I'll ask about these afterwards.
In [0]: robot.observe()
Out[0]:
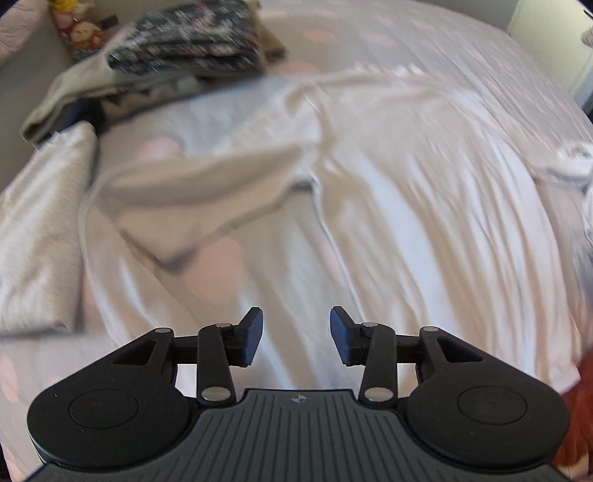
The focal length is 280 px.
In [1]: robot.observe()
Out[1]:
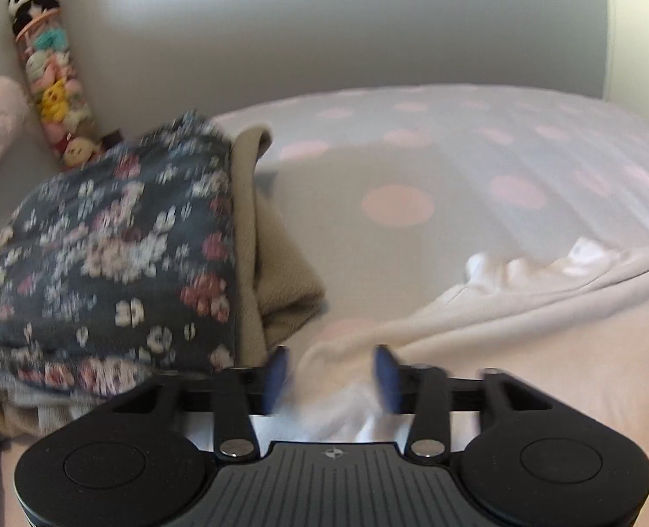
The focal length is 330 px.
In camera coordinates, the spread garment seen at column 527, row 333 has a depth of 169 mm.
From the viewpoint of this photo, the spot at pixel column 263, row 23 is 1133 mm away.
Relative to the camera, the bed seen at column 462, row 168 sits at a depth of 350 mm.
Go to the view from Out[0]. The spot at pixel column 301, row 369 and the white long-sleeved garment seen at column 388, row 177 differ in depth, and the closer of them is the spot at pixel column 301, row 369.
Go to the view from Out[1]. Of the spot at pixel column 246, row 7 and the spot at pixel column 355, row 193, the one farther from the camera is the spot at pixel column 246, row 7.
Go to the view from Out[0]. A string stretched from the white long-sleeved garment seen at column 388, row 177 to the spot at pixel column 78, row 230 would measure 384 mm.
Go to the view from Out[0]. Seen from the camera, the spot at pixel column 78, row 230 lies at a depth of 253 mm.
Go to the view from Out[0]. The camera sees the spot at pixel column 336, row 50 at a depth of 434 mm.
